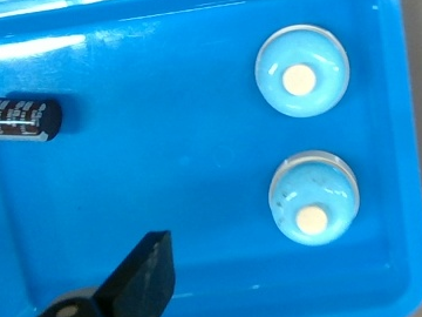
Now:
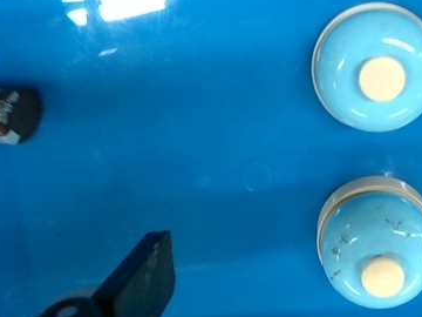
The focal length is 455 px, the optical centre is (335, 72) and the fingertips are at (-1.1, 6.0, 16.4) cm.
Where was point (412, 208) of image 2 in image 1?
[333, 171]
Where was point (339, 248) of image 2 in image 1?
[282, 202]
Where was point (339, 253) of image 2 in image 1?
[282, 205]
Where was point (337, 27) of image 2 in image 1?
[269, 44]
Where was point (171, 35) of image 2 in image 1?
[153, 56]
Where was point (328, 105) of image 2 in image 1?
[269, 101]
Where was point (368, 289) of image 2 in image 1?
[302, 229]
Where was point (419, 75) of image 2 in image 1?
[327, 75]
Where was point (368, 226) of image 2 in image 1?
[301, 185]
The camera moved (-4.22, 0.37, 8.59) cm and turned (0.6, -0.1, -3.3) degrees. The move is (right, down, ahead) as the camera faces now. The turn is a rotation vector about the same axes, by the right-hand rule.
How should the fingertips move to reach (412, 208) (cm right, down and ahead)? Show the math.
Match in image 1: (333, 171)
Lens distortion: small
Without the rotation = (333, 171) rotated by (-0.6, 0.1, 3.3) degrees = (328, 176)
Parallax in x = 328 - 412 = -84 px
Pixels from centre = 328 - 335 = -7 px
Depth = (focal length · move right - pixels from centre · move ahead) / parallax = (455 · (-4.22) - (-7) · 8.59) / (-84) = (-1920.1 - (-60.13)) / (-84) = -1859.97 / (-84) = 22.1 cm
Right of the camera = (x - centre x) · depth / focal length = (412 - 335) · 22.1 / 455 = 3.7 cm
Down from the camera = (y - centre y) · depth / focal length = (208 - 72) · 22.1 / 455 = 6.6 cm
Offset = (right, down, depth) - fingertips = (3.7, 6.6, 22.1) - (-1.1, 6.0, 16.4) = (4.8, 0.6, 5.7) cm
Is that point where the fingertips would close? no
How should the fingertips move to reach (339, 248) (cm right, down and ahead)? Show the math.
Match in image 1: (282, 202)
Lens distortion: small
Without the rotation = (282, 202) rotated by (-0.6, 0.1, 3.3) degrees = (275, 204)
Parallax in x = 275 - 339 = -64 px
Pixels from centre = 275 - 335 = -60 px
Depth = (focal length · move right - pixels from centre · move ahead) / parallax = (455 · (-4.22) - (-60) · 8.59) / (-64) = (-1920.1 - (-515.4)) / (-64) = -1404.7 / (-64) = 21.9 cm
Right of the camera = (x - centre x) · depth / focal length = (339 - 335) · 21.9 / 455 = 0.2 cm
Down from the camera = (y - centre y) · depth / focal length = (248 - 72) · 21.9 / 455 = 8.5 cm
Offset = (right, down, depth) - fingertips = (0.2, 8.5, 21.9) - (-1.1, 6.0, 16.4) = (1.3, 2.5, 5.5) cm
Is that point where the fingertips would close? no
